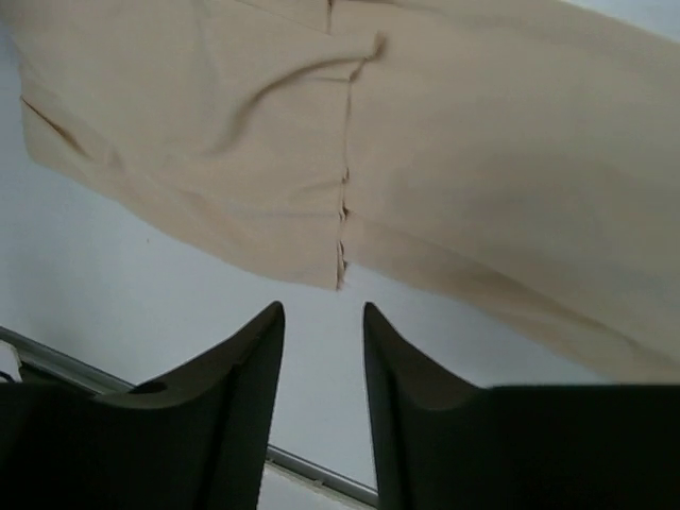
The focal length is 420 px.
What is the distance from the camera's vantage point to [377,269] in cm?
28.2

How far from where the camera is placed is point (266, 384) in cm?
11.7

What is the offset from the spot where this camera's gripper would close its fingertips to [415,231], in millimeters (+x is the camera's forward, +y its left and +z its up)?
(107, -53, 35)

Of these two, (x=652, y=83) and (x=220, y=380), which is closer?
(x=220, y=380)

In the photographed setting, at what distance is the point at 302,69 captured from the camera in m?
0.25

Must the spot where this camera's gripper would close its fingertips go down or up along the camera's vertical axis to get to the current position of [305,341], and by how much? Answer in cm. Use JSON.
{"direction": "down", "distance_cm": 5.1}

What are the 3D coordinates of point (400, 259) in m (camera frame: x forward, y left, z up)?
(0.271, -0.039, 0.001)

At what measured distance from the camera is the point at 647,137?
196 millimetres

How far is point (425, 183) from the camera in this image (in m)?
0.24

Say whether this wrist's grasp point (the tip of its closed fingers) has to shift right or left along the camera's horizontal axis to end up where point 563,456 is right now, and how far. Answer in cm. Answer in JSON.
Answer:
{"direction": "right", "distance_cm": 2.3}

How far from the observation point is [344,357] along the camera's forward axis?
342 mm

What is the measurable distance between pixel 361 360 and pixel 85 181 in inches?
11.37

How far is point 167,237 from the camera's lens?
371 millimetres

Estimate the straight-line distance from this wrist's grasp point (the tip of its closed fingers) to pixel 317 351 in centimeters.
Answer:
21.0

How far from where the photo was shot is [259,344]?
0.347 ft

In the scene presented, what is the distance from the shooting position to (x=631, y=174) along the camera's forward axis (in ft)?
0.65

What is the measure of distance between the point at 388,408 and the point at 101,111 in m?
0.34

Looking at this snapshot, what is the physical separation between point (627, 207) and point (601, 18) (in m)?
0.09

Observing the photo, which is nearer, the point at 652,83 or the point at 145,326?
the point at 652,83

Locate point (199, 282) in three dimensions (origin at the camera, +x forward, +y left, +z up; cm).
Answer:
(37.6, 12.8, -1.9)

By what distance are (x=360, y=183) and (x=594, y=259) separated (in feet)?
0.45

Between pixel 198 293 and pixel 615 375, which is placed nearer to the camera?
pixel 615 375

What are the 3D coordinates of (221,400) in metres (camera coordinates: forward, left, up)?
(0.074, 0.021, -0.025)

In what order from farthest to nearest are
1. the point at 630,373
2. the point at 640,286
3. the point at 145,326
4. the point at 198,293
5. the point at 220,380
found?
the point at 145,326
the point at 198,293
the point at 630,373
the point at 640,286
the point at 220,380

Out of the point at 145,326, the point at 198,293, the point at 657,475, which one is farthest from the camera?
the point at 145,326

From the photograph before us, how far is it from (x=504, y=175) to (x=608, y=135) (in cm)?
5.1

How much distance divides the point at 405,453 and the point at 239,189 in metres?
0.26
